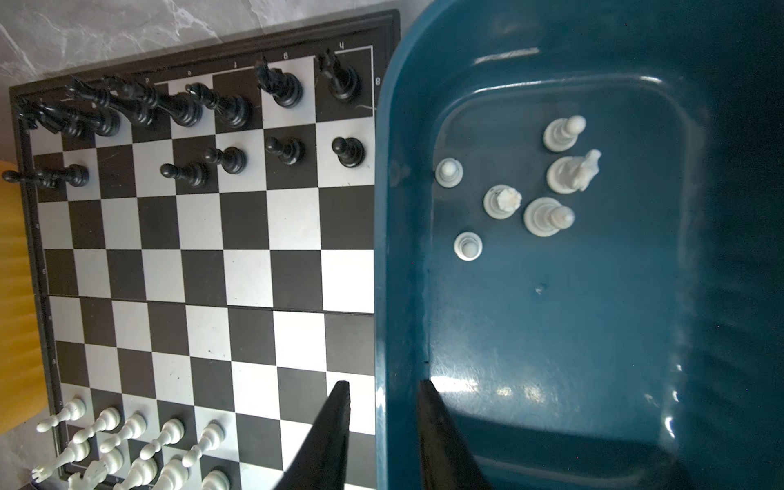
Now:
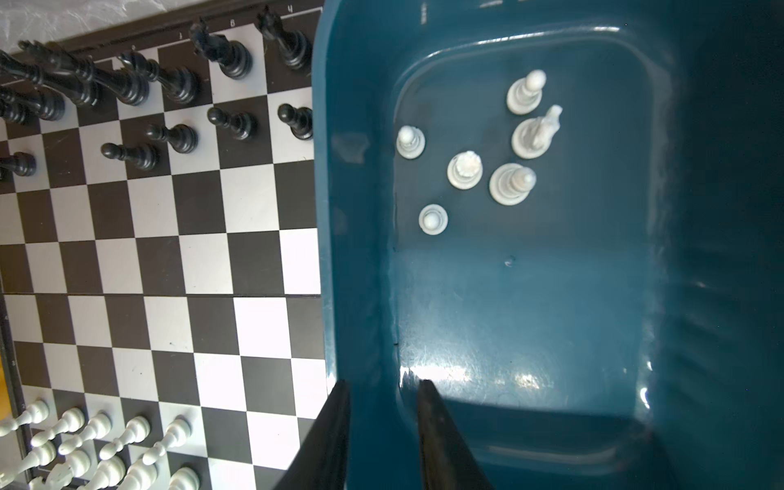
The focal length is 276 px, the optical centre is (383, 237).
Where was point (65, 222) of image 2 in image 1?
[113, 231]
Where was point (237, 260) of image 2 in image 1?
[278, 276]
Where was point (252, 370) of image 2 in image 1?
[288, 381]
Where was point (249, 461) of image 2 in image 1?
[280, 467]
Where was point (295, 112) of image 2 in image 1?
[347, 145]
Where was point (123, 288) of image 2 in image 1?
[166, 297]
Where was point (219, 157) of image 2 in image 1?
[266, 178]
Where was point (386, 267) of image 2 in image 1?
[420, 289]
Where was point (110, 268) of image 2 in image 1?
[155, 277]
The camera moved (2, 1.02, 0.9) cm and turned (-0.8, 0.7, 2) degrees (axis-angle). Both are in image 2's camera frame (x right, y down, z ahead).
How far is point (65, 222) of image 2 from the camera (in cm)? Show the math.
Match in image 1: (113, 231)
Lens distortion: small
Without the rotation = (113, 231) rotated by (0.8, -0.7, -2) degrees = (106, 237)
Parallax in x = 106 - 65 = 41 px
Pixels from centre = 106 - 383 = -277 px
Depth = (focal length * move right - pixels from centre * move ahead) / parallax = (276 * 2 - (-277) * 0.9) / 41 = (552 - (-249.3)) / 41 = 801.3 / 41 = 19.5 cm
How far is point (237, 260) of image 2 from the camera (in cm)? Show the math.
Match in image 1: (278, 276)
Lens distortion: small
Without the rotation = (278, 276) rotated by (0.8, -0.7, -2) degrees = (276, 276)
Parallax in x = 276 - 237 = 39 px
Pixels from centre = 276 - 383 = -107 px
Depth = (focal length * move right - pixels from centre * move ahead) / parallax = (276 * 2 - (-107) * 0.9) / 39 = (552 - (-96.3)) / 39 = 648.3 / 39 = 16.6 cm
